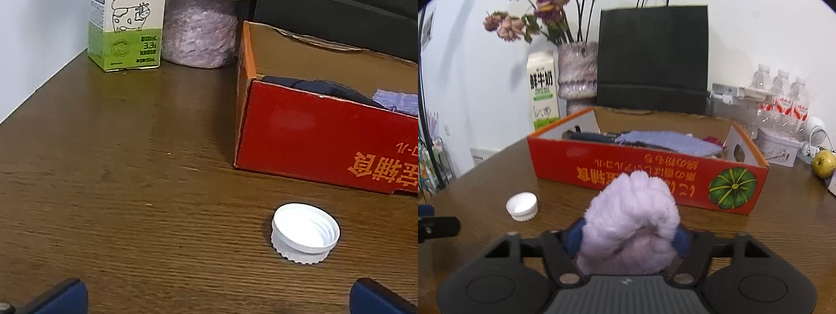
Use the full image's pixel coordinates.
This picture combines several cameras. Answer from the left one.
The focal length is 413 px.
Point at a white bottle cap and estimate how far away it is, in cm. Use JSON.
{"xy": [305, 235], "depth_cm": 23.1}
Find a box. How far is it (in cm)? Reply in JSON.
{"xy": [376, 149], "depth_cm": 28.9}
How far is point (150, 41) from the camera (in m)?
0.452
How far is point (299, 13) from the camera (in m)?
0.456
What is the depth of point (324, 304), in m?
0.208
